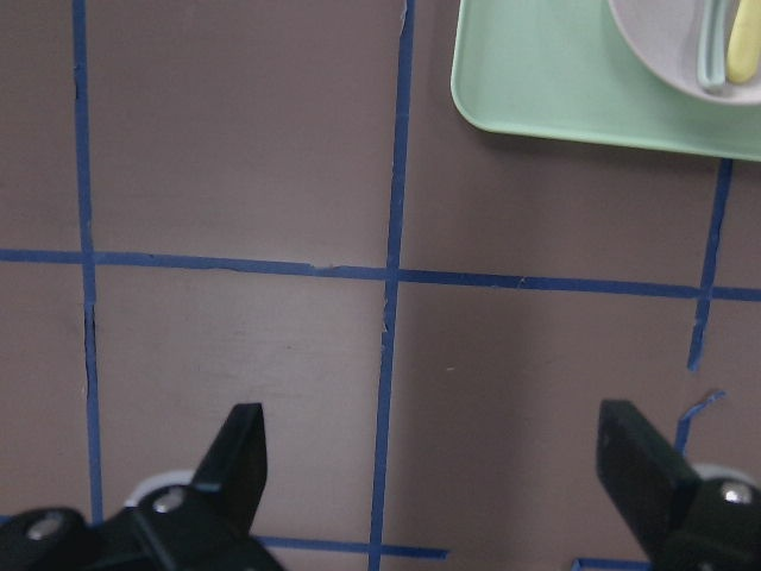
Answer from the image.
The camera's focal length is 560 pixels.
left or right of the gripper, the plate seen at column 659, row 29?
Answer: Right, judging by the image.
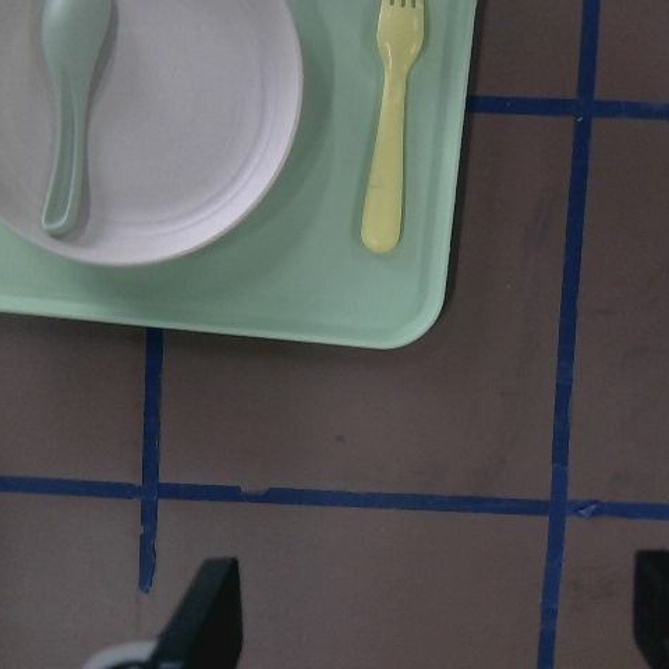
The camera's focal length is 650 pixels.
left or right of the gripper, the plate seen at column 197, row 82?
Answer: Left, judging by the image.
